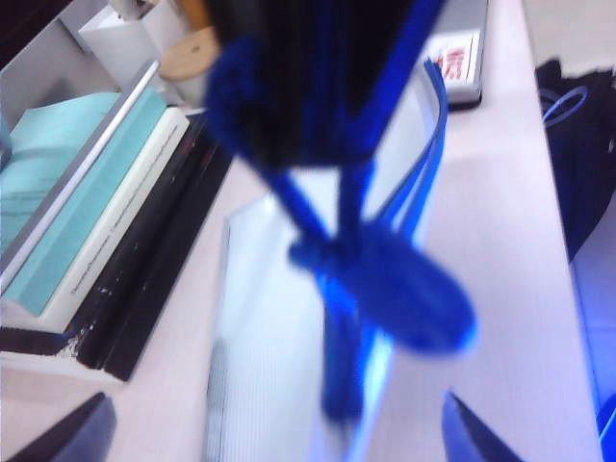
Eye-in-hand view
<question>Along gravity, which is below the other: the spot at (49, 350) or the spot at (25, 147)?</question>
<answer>spot at (49, 350)</answer>
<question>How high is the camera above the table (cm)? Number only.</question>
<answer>27.7</answer>
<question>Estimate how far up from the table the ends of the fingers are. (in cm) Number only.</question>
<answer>18.8</answer>
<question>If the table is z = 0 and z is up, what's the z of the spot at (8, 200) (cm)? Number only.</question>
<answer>9.5</answer>
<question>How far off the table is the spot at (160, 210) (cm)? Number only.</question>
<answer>3.7</answer>
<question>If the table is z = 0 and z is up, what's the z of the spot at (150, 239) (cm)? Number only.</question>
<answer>3.3</answer>
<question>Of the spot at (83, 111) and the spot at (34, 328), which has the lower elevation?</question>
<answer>spot at (34, 328)</answer>
